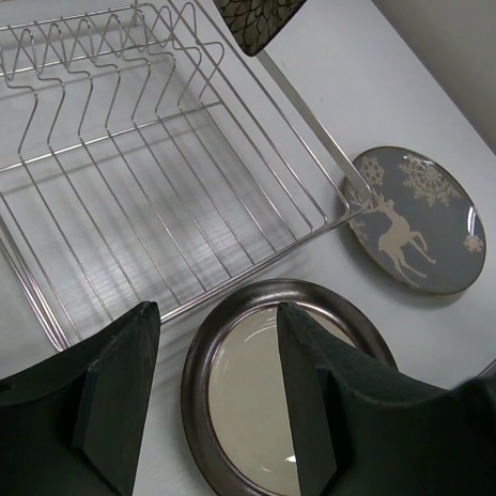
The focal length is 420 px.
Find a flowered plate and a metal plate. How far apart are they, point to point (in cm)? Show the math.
Flowered plate: at (420, 229), depth ≈ 54.4 cm
Metal plate: at (241, 494), depth ≈ 34.2 cm
Gap in the image plane ≈ 33.5 cm
Depth gap = 54.4 - 34.2 = 20.2 cm
Distance = √(gap in the image plane² + depth gap²) = √(33.5² + 20.2²) = 39.1 cm
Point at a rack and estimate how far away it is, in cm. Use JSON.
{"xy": [138, 163], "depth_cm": 45.6}
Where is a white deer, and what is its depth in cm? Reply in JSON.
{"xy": [399, 234], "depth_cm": 53.1}
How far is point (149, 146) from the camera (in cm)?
46.7
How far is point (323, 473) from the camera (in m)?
0.076
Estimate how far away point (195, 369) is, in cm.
36.7
